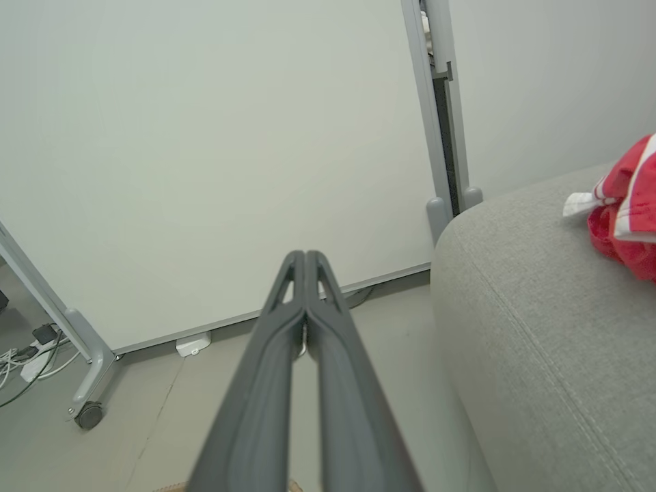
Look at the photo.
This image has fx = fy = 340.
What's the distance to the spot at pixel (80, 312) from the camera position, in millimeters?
840 mm
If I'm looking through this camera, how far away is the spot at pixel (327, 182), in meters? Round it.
0.71 m
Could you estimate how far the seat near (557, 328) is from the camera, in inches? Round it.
10 in
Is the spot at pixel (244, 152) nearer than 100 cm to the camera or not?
yes
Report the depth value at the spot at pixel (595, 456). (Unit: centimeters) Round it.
20 cm
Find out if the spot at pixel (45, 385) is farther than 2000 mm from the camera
no
